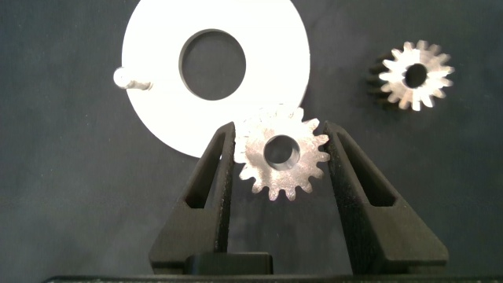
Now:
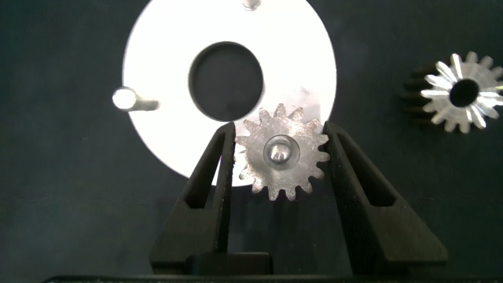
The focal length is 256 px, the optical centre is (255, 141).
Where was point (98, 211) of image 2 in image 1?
[98, 182]
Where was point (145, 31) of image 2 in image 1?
[140, 18]
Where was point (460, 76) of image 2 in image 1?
[412, 61]
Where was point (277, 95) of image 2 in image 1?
[257, 77]
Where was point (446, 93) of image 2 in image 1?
[400, 75]
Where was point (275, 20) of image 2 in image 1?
[256, 11]
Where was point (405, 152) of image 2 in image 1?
[370, 129]
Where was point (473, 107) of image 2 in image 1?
[423, 88]
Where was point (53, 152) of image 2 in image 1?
[57, 128]
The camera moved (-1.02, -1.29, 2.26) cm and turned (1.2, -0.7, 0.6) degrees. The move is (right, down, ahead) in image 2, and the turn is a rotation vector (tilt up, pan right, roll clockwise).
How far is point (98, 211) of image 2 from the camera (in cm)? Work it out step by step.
Same point in image 1: (98, 182)
Lens distortion: small
Without the rotation = (98, 182) rotated by (-1.2, 0.7, -0.6) degrees = (102, 189)
Parallax in y = 189 - 211 = -22 px
Pixels from centre = 189 - 141 = 48 px
Depth = (focal length * move down - pixels from centre * move ahead) / parallax = (256 * (-1.29) - 48 * 2.26) / (-22) = (-330.24 - 108.48) / (-22) = -438.72 / (-22) = 19.9 cm
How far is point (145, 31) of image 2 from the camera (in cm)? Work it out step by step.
Same point in image 1: (140, 18)
Lens distortion: small
Without the rotation = (140, 18) rotated by (-1.2, 0.7, -0.6) degrees = (144, 26)
Parallax in y = 26 - 31 = -5 px, too small to triangulate
Depth by eye: about 16.2 cm
